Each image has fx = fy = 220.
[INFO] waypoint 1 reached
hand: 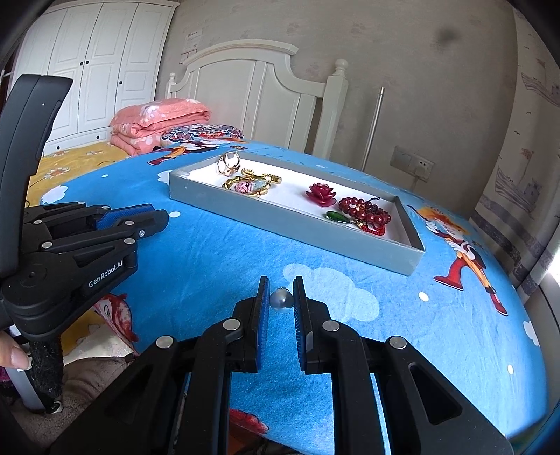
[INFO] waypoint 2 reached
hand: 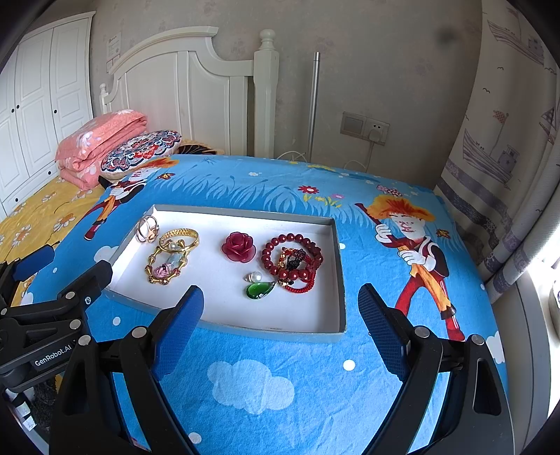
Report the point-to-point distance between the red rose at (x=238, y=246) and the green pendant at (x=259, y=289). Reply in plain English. 0.062 m
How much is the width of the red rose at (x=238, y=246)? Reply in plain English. That'd be about 0.044 m.
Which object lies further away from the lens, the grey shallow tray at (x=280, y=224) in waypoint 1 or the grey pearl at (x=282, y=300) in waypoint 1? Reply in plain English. Farther: the grey shallow tray
